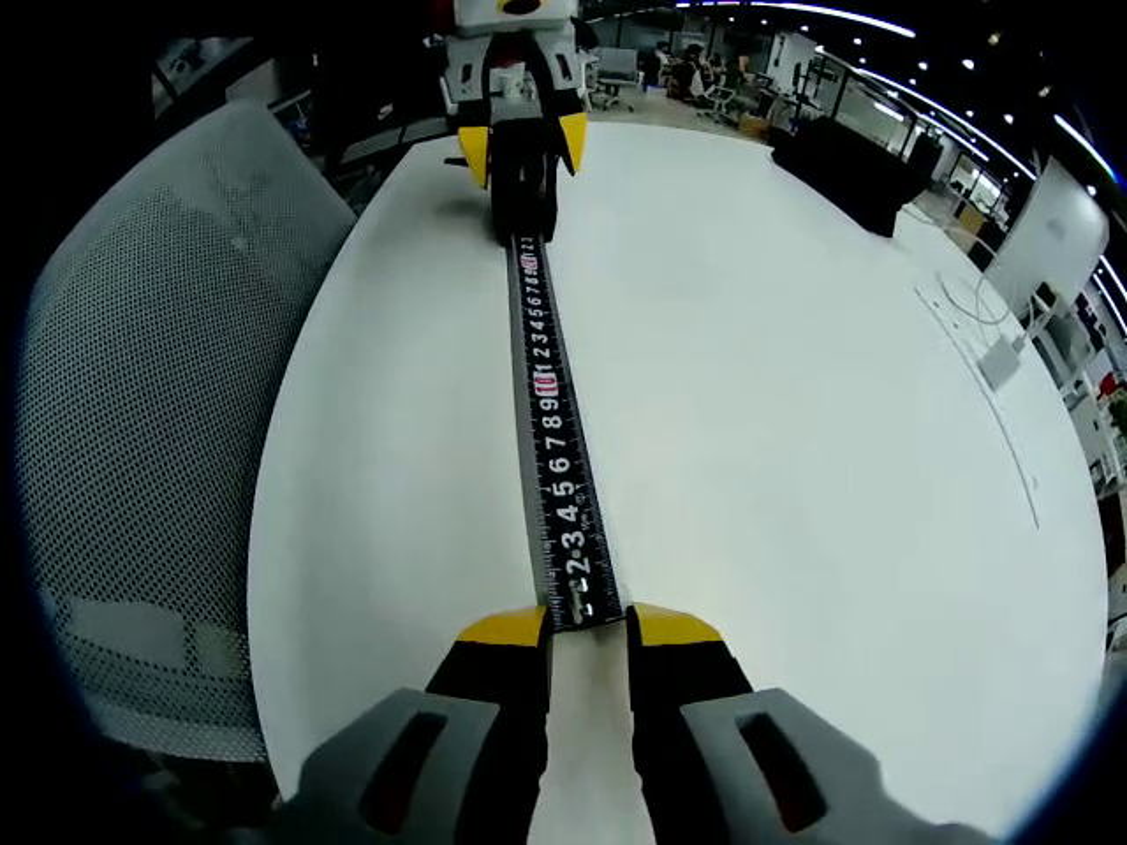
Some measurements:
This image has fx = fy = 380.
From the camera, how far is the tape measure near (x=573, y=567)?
Approximately 12.6 centimetres
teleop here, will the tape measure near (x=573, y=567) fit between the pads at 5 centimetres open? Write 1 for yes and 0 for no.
1
